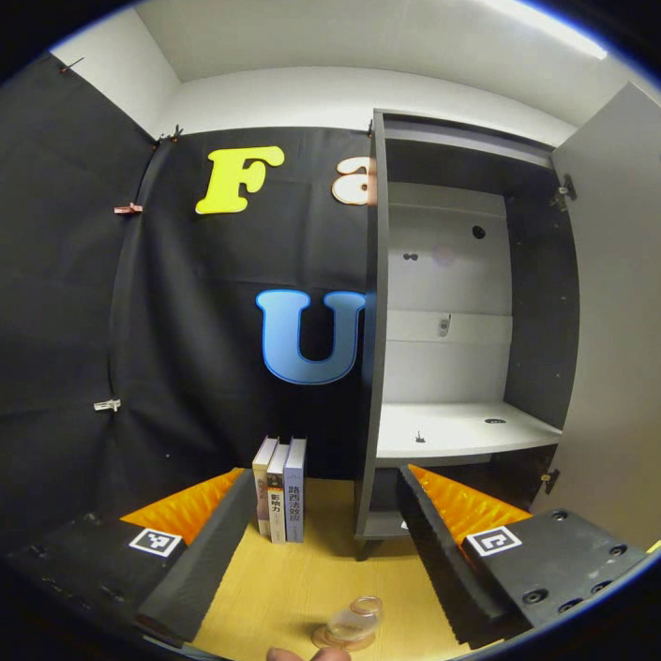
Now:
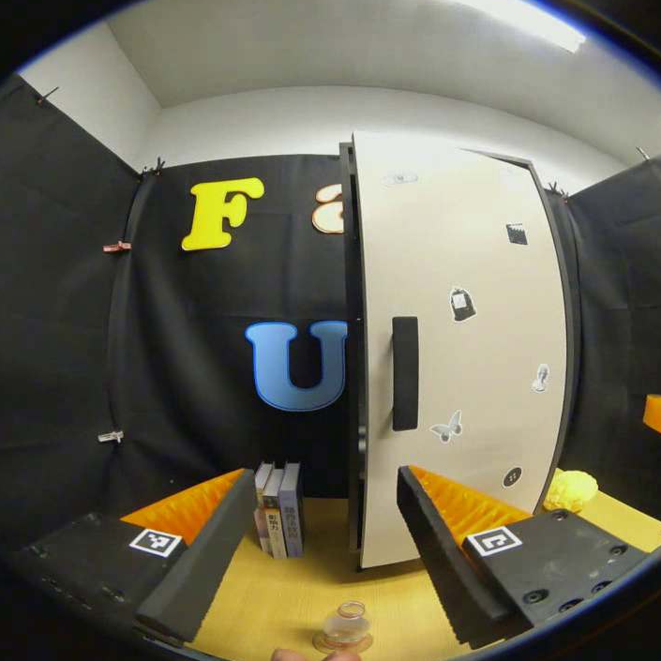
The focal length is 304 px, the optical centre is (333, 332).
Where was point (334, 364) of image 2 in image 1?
[346, 336]
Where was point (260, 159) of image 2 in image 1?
[280, 130]
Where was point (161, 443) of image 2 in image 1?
[160, 413]
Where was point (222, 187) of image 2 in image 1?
[241, 154]
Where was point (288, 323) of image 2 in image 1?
[301, 292]
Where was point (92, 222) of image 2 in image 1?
[105, 183]
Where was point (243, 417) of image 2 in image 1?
[248, 389]
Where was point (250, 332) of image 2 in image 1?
[262, 299]
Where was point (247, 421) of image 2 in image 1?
[253, 393]
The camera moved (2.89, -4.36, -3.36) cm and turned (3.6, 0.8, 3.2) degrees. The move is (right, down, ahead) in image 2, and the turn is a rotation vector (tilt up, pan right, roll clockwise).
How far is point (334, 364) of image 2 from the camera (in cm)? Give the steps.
Match in image 1: (346, 336)
Lens distortion: small
Corrected for the turn = (346, 336) rotated by (-3.6, -0.8, -3.2) degrees = (343, 355)
Disparity in x = 343 - 334 = 9 px, too small to triangulate
Depth by eye ~ 93.8 cm
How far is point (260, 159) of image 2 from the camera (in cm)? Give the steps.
Match in image 1: (280, 130)
Lens distortion: too large to triangulate
Depth by eye ~ 98.7 cm
